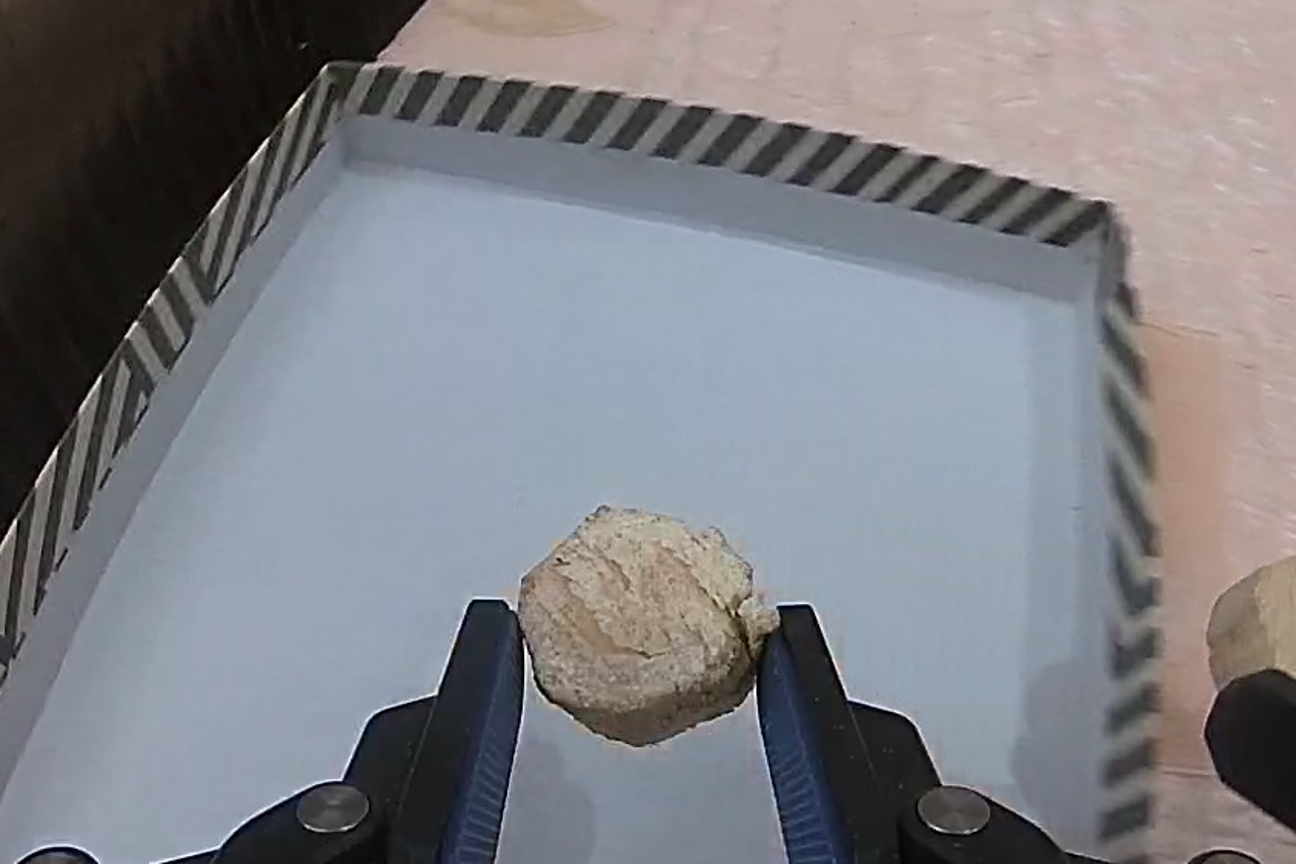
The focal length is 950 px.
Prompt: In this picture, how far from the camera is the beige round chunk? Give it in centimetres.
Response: 11.3 centimetres

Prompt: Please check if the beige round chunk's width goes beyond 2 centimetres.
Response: yes

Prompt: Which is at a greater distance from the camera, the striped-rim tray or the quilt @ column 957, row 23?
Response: the quilt

